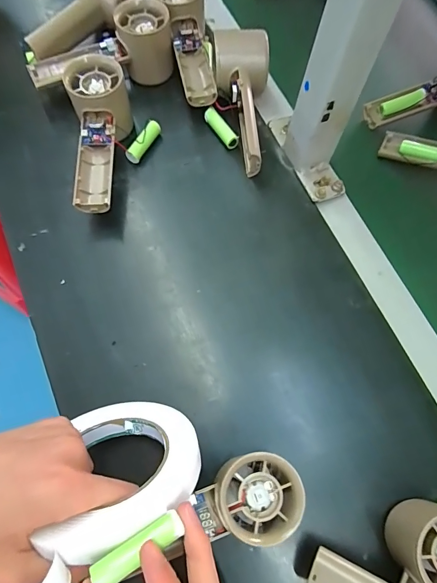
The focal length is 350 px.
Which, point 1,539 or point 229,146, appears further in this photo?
point 229,146

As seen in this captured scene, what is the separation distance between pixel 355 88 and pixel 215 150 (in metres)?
0.149

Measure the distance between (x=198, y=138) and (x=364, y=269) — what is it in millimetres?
231

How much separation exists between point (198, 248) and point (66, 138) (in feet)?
0.668

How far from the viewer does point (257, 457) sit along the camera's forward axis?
22.6cm

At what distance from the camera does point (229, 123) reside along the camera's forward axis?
416 millimetres

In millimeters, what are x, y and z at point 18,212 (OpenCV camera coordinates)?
(-202, -74, 378)

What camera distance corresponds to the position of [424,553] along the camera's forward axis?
20.6cm

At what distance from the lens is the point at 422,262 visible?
463 mm

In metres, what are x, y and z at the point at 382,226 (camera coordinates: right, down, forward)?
(0.212, -0.079, 0.467)

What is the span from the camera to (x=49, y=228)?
37.1 centimetres

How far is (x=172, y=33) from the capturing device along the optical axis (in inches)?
17.25

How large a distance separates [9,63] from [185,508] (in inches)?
21.33

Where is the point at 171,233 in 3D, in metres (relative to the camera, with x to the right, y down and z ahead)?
(-0.046, -0.053, 0.368)

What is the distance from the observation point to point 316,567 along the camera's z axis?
21.7cm

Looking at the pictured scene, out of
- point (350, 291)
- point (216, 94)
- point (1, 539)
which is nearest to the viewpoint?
point (1, 539)

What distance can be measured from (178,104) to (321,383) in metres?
0.347

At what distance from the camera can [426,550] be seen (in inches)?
8.13

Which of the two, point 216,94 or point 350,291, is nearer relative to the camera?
point 350,291

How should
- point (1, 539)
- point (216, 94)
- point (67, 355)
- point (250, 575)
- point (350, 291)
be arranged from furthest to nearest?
point (216, 94)
point (350, 291)
point (67, 355)
point (250, 575)
point (1, 539)

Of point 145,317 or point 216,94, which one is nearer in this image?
point 145,317

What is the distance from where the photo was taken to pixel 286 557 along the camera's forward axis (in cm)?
24.4

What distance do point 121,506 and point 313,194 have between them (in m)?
0.332
